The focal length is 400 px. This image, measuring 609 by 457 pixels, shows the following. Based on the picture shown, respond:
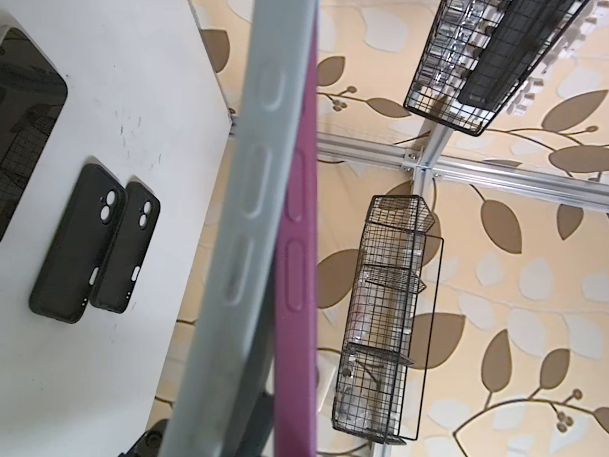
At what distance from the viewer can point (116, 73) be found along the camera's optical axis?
434 millimetres

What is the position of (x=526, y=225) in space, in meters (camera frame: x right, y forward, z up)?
(0.446, 0.814, 0.002)

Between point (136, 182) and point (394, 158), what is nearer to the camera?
point (136, 182)

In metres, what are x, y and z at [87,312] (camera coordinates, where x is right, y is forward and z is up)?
(-0.248, 0.446, -0.091)

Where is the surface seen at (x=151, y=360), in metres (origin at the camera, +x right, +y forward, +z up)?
(-0.250, 0.634, -0.203)

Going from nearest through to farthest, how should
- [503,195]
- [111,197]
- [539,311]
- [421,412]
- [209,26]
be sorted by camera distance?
[111,197]
[209,26]
[421,412]
[539,311]
[503,195]

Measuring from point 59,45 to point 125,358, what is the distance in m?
0.379

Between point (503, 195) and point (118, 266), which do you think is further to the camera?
point (503, 195)

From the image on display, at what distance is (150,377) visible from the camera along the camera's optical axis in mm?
644

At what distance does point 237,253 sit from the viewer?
2.44 inches

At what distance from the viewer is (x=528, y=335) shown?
0.747m

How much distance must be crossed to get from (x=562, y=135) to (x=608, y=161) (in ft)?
0.392

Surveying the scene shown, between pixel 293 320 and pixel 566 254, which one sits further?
pixel 566 254

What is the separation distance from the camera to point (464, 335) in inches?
29.45

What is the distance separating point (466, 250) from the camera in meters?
0.799

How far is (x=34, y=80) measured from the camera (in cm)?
31.8

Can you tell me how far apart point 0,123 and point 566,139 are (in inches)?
31.30

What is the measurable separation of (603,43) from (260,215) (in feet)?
2.118

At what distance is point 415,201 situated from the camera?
2.561ft

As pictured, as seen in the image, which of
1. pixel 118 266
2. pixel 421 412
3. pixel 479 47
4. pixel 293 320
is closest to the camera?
pixel 293 320

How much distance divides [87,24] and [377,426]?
635 millimetres

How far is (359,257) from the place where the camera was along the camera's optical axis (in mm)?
753

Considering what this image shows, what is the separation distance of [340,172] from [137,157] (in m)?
0.466
